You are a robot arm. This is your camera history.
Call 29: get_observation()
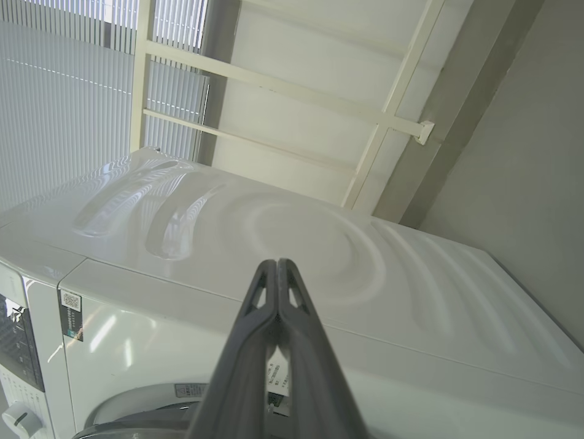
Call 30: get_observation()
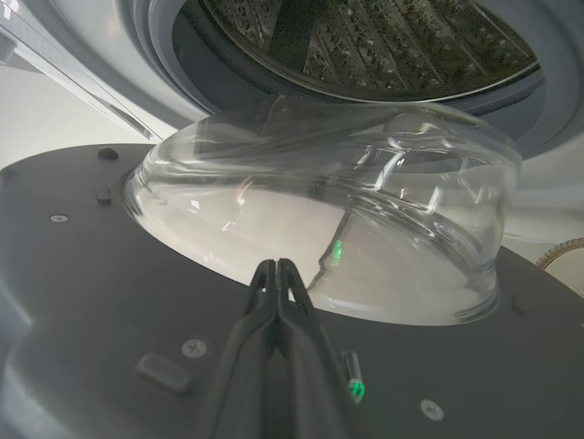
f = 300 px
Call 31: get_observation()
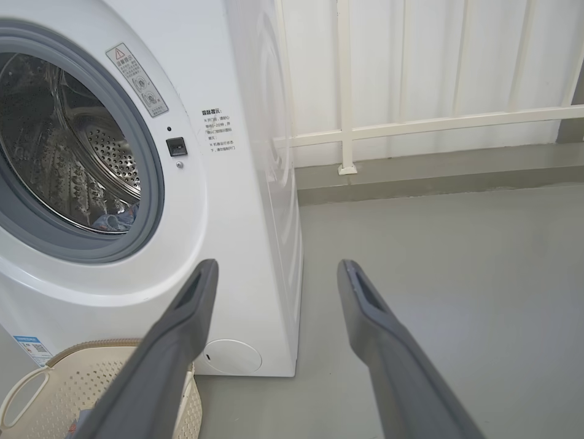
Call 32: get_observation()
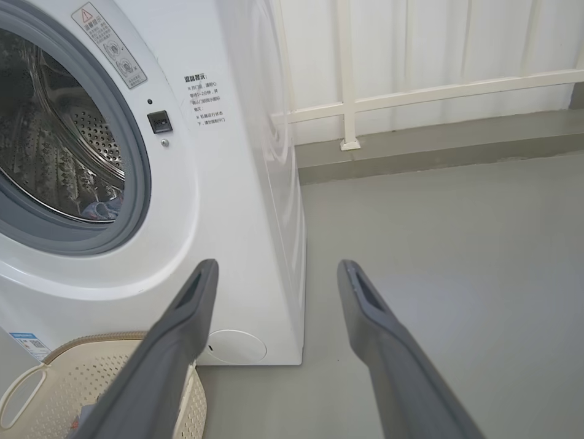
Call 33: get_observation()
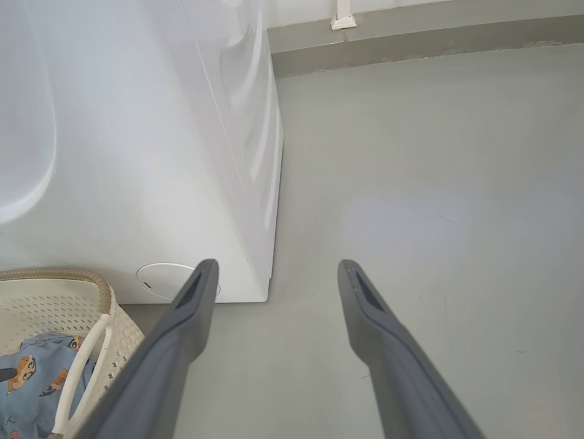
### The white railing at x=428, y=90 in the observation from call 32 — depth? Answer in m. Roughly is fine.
Looks like 1.07 meters.

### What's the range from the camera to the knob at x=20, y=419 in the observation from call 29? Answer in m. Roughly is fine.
The camera is 0.36 meters from the knob at x=20, y=419 in the observation from call 29.

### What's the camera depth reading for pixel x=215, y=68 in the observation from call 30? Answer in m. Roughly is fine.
Looks like 0.29 meters.

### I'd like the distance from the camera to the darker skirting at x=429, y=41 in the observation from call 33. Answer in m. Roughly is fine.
Around 0.85 meters.

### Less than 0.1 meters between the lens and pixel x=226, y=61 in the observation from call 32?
no

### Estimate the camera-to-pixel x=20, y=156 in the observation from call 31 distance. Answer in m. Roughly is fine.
0.47 meters from the camera.

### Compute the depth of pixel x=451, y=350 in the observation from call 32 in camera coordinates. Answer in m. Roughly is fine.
0.54 meters, roughly.

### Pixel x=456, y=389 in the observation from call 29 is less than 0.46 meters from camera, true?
yes

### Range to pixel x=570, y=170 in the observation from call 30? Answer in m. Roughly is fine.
Its depth is about 0.28 meters.

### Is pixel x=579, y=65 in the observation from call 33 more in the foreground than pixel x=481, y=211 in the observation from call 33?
no

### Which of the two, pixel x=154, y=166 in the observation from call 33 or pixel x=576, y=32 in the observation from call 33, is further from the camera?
Pixel x=576, y=32 in the observation from call 33.

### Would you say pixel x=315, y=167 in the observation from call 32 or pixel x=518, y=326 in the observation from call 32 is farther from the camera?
The more distant is pixel x=315, y=167 in the observation from call 32.

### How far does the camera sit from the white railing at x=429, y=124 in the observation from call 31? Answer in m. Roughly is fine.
1.14 meters, roughly.

